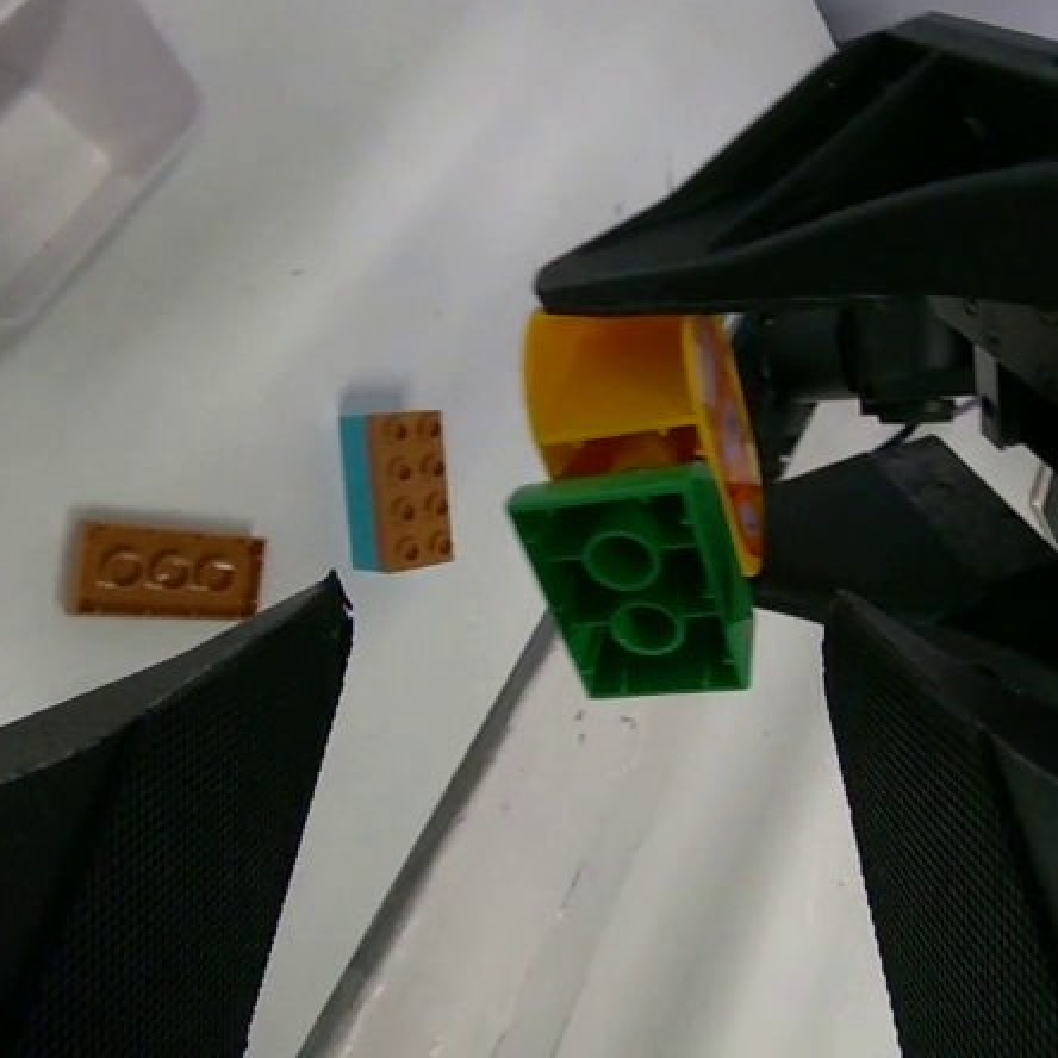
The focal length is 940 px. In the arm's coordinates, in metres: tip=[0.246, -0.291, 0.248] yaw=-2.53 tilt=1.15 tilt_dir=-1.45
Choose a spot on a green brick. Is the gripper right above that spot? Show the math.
Green brick: at (632, 558)
Going straight down, the gripper lands at: (106, 566)
Offset right in the picture ~ 0.015 m
Offset up in the picture ~ 0.007 m
Picture right, in the arm's axes = (cos(yaw), sin(yaw)) = (cos(-2.53), sin(-2.53)) = (-0.819, -0.574)
Picture up, in the arm's axes = (-sin(yaw), cos(yaw)) = (0.574, -0.819)
Move = offset right * picture right + offset up * picture up = 0.015 * (-0.819, -0.574) + 0.007 * (0.574, -0.819) = (-0.008, -0.014) m
Goal = tip + move = (0.246, -0.291) + (-0.008, -0.014) = (0.238, -0.305) m
Length of the move = sqrt((-0.008)**2 + (-0.014)**2) = 0.016 m
Lined up (within 0.02 m)? 0.016 < 0.02, so yes
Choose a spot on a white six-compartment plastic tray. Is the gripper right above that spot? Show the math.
White six-compartment plastic tray: at (29, 103)
Going straight down, the gripper lands at: (106, 566)
Offset right in the picture ~ -0.030 m
Offset up in the picture ~ 0.149 m
Picture right, in the arm's axes = (cos(yaw), sin(yaw)) = (cos(-2.53), sin(-2.53)) = (-0.819, -0.574)
Picture up, in the arm's axes = (-sin(yaw), cos(yaw)) = (0.574, -0.819)
Move = offset right * picture right + offset up * picture up = -0.030 * (-0.819, -0.574) + 0.149 * (0.574, -0.819) = (0.110, -0.105) m
Goal = tip + move = (0.246, -0.291) + (0.110, -0.105) = (0.356, -0.396) m
Length of the move = sqrt(0.110**2 + (-0.105)**2) = 0.152 m
Lined up (within 0.02 m)? 0.152 >= 0.02, so no
